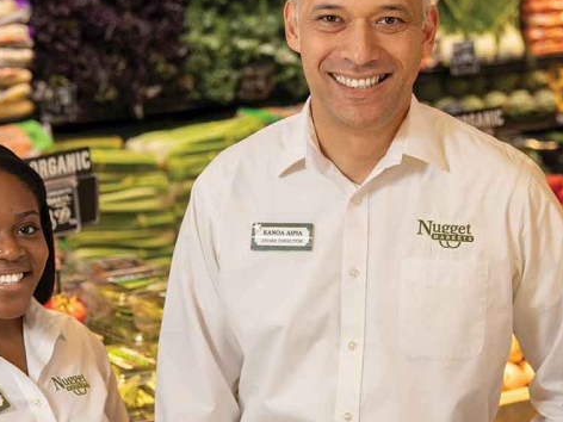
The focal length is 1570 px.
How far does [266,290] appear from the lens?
239 centimetres

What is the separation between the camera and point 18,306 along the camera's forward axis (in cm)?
257

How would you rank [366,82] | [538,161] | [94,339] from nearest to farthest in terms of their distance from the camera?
[366,82]
[94,339]
[538,161]

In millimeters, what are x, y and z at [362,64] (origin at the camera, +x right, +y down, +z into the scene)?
(116, -209, 2259)

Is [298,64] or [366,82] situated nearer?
[366,82]

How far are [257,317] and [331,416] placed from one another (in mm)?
189

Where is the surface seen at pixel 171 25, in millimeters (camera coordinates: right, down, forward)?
(-408, -690, 5954)

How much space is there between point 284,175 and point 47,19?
139 inches

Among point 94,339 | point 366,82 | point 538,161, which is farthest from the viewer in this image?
point 538,161

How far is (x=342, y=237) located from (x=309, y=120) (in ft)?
0.63

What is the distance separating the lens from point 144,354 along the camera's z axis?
398 centimetres

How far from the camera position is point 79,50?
5.85 metres

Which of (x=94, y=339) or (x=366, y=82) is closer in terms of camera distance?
(x=366, y=82)

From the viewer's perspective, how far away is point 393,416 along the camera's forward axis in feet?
7.65

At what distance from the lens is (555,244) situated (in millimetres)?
2419

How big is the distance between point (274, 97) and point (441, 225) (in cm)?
418

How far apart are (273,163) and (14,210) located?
435mm

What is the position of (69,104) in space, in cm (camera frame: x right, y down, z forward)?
(-77, -39, 588)

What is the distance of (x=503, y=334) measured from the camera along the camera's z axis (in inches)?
94.3

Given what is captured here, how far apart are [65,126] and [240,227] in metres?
3.93

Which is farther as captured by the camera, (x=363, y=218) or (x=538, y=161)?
(x=538, y=161)

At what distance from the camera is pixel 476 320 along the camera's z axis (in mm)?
2365

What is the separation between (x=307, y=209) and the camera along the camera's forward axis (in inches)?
94.6
